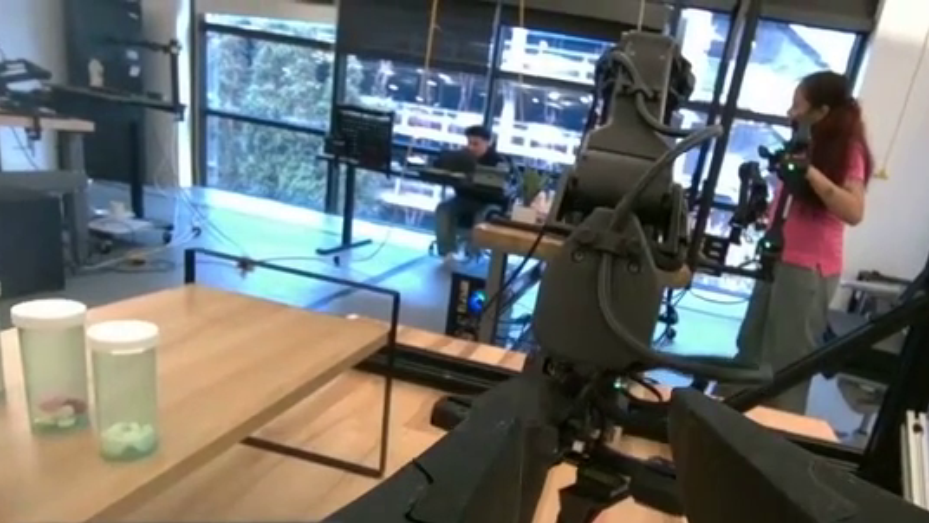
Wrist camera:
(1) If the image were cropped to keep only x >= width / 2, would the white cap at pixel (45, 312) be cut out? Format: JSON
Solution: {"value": "yes"}
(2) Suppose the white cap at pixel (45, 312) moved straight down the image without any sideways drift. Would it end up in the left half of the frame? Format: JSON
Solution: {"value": "yes"}
